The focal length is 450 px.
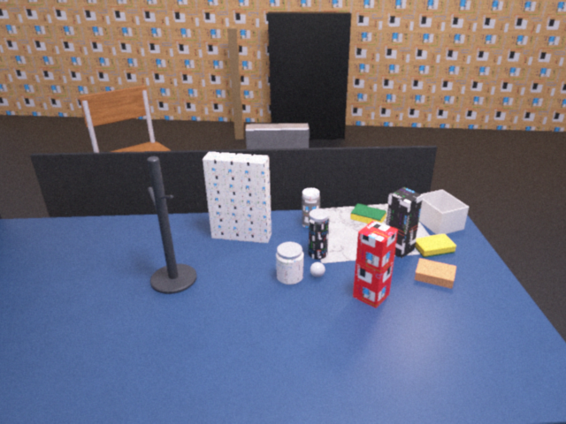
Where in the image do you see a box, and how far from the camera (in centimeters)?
(404, 219), 132.8 centimeters

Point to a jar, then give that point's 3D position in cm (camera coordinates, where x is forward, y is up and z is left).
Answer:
(309, 204), at (150.6, 2.5, -9.2)

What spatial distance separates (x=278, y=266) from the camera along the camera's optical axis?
4.215ft

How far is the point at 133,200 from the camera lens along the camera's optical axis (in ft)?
6.645

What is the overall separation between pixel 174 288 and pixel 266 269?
0.887ft

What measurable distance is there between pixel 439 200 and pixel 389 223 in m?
0.350

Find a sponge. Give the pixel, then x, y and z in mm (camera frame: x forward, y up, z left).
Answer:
(367, 214), at (1581, -8, -300)

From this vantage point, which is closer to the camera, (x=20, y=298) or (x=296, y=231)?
(x=20, y=298)

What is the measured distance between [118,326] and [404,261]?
837mm

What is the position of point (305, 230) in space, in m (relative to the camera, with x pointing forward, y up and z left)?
(1.555, -0.063, -0.079)

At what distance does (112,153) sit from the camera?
1917 mm

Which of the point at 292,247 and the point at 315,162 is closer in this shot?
the point at 292,247

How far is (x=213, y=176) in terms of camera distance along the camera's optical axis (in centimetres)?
140.2

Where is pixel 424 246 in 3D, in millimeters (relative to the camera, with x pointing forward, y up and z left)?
(1403, -108, -451)

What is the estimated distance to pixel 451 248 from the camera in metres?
1.403

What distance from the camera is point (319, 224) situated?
1.331m

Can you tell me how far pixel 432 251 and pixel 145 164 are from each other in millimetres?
1229

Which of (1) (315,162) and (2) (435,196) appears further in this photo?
(1) (315,162)

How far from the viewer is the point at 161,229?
1.230 m

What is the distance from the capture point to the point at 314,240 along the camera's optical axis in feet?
4.473
